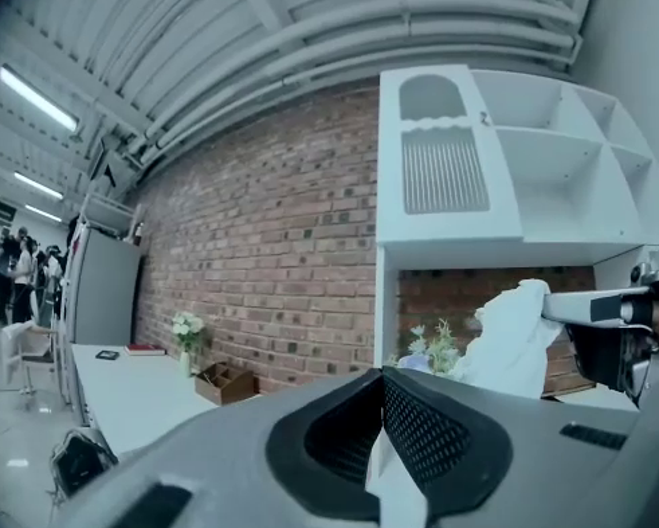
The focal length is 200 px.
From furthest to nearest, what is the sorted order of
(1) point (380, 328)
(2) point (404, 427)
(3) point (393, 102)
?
(3) point (393, 102), (1) point (380, 328), (2) point (404, 427)

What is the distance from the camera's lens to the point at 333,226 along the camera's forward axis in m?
0.81

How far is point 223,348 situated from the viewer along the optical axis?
914 millimetres

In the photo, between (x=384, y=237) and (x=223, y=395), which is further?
(x=223, y=395)

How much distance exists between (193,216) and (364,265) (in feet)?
4.04

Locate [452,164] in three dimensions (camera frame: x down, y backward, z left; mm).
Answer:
(-224, -365, -261)

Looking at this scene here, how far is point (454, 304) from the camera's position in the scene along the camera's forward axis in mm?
558

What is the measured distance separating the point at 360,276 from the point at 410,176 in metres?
0.40

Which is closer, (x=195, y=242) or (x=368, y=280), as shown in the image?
(x=368, y=280)

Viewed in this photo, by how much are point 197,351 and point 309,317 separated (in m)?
0.73

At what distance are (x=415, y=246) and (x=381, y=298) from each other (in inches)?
5.05

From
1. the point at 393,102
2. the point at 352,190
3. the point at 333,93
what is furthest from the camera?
the point at 333,93

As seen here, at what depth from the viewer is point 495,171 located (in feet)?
1.03

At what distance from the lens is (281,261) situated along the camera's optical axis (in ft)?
2.87

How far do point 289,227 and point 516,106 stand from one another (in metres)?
1.06

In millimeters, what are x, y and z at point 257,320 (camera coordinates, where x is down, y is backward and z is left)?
(239, -861, 316)

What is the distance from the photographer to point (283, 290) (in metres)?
0.84

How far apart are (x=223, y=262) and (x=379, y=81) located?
4.463ft

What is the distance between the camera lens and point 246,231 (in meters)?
1.01

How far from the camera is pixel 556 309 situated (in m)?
0.11

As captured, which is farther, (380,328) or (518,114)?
(518,114)

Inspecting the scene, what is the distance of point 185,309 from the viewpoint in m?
1.11

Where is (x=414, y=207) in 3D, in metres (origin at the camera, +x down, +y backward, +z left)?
(-0.117, -0.378, -0.168)
